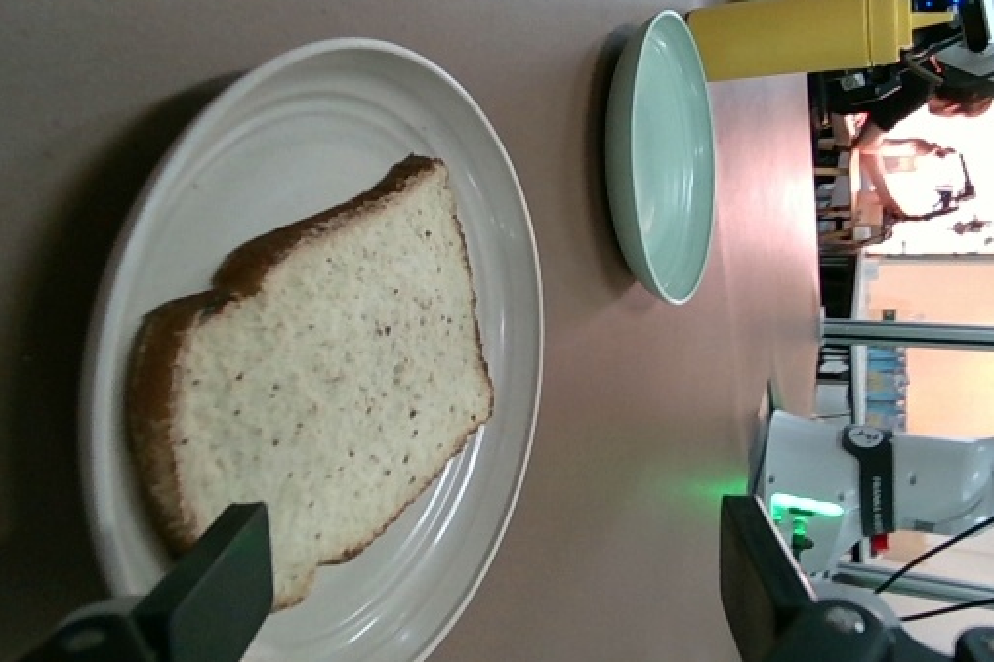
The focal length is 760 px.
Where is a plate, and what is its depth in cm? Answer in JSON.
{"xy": [657, 147], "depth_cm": 55.6}
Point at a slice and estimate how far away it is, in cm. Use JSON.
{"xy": [315, 387], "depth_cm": 21.4}
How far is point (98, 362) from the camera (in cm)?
15.4
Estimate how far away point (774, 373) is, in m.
1.05
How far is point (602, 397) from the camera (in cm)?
46.0
